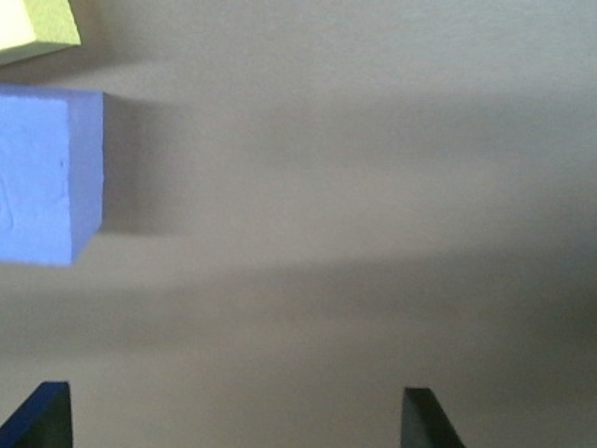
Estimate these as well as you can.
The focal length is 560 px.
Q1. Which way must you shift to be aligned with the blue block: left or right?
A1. Going by the photo, left.

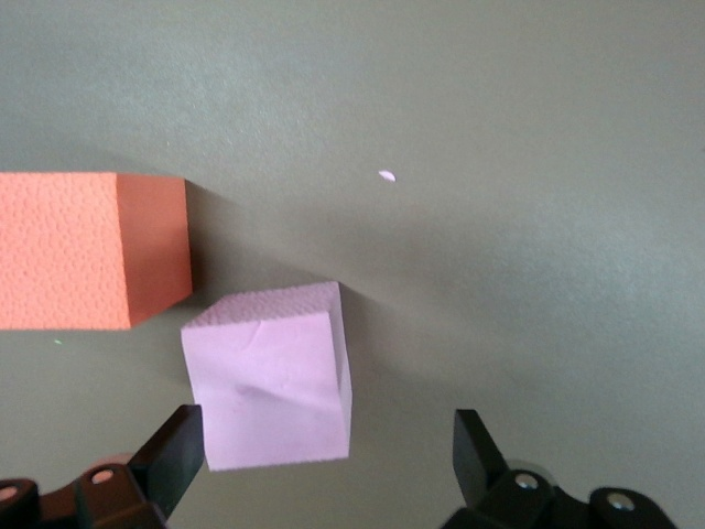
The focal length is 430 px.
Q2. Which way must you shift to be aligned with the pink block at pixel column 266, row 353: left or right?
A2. Going by the photo, left.

